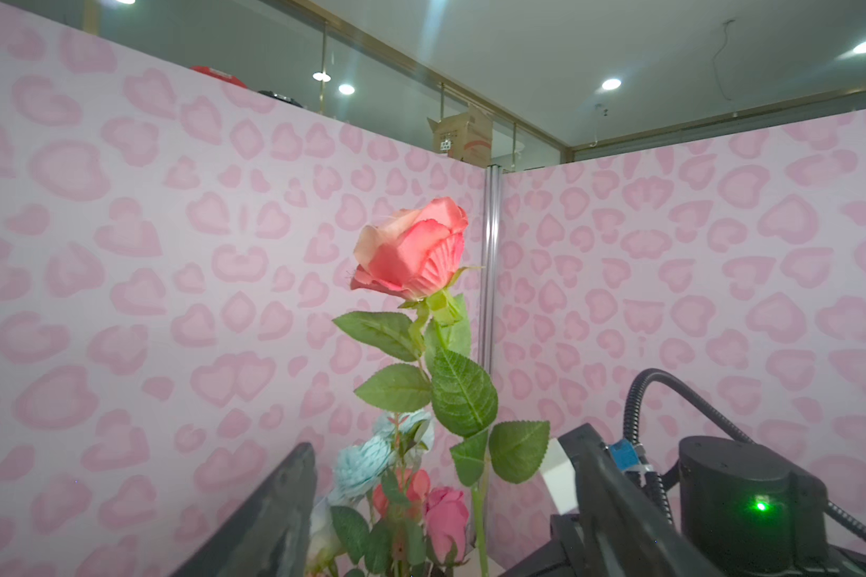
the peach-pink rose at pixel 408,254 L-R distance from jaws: Left 1.7 centimeters
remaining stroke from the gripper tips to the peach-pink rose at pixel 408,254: 11.6 centimeters
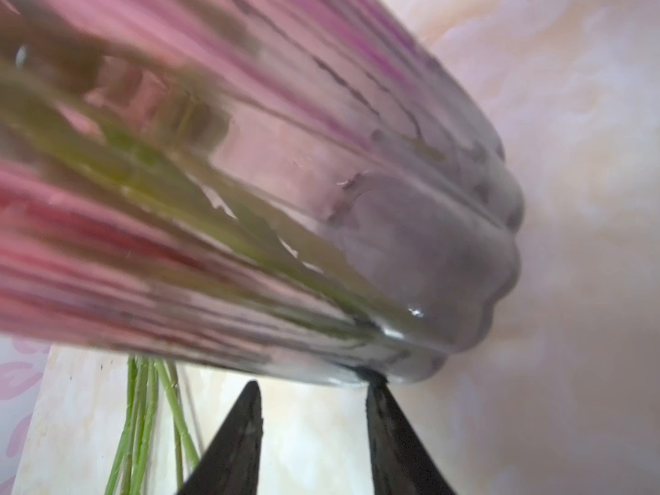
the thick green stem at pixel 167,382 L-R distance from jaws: Left 10.0 centimeters
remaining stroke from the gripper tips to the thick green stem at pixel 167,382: 8.5 centimeters
